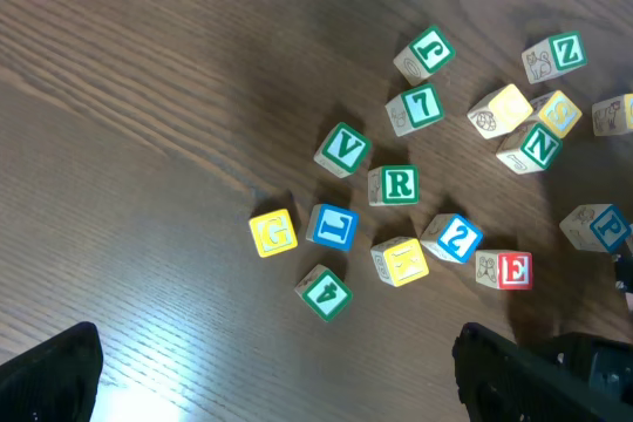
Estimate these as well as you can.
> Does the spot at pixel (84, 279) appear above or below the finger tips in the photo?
Above.
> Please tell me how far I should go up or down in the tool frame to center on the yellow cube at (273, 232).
Down: 2.7 in.
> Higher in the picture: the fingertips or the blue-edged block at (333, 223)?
The blue-edged block at (333, 223).
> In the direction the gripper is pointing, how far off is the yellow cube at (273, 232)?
Around 7.0 in.
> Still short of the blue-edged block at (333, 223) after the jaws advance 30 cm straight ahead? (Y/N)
N.
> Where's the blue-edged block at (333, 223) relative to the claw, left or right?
Right.
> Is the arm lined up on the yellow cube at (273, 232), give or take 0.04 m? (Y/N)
N.
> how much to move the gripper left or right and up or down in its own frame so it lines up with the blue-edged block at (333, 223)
Right: 1.8 in, then down: 2.5 in.
